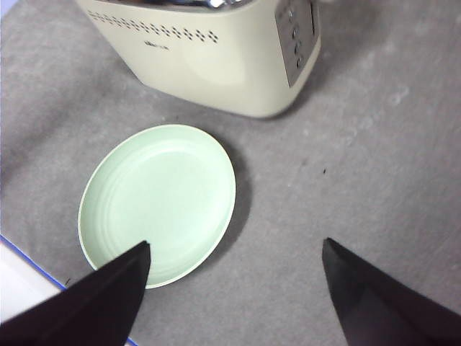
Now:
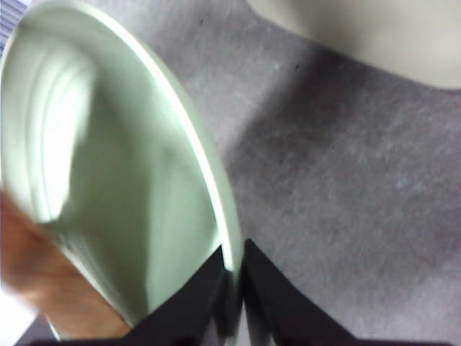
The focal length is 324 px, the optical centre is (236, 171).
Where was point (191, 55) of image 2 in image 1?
[96, 117]
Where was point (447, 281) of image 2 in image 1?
[281, 228]
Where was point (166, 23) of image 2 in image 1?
[74, 97]
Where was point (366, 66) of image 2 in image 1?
[220, 112]
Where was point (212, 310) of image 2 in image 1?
on the gripper
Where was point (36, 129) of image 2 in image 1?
out of view
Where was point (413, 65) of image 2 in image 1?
[241, 105]
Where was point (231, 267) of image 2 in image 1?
moved
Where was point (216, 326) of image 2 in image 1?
on the gripper
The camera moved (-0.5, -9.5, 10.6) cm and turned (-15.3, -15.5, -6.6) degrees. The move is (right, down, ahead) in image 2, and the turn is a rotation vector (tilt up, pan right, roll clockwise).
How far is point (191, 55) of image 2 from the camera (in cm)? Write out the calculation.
In image 1: (96, 117)
Lens distortion: small
Corrected for the turn = (96, 117) rotated by (15.3, 15.5, 6.6) degrees = (196, 18)
Parallax in y = 18 - 55 = -37 px
Pixels from centre = 18 - 171 = -153 px
Depth = (focal length × move down - pixels from centre × move ahead) / parallax = (324 × (-9.5) - (-153) × 10.6) / (-37) = (-3078 - (-1621.8)) / (-37) = -1456.2 / (-37) = 39.4 cm
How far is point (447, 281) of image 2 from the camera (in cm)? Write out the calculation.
In image 1: (281, 228)
Lens distortion: small
Corrected for the turn = (281, 228) rotated by (15.3, 15.5, 6.6) degrees = (373, 152)
Parallax in y = 152 - 281 = -129 px
Pixels from centre = 152 - 171 = -19 px
Depth = (focal length × move down - pixels from centre × move ahead) / parallax = (324 × (-9.5) - (-19) × 10.6) / (-129) = (-3078 - (-201.4)) / (-129) = -2876.6 / (-129) = 22.3 cm
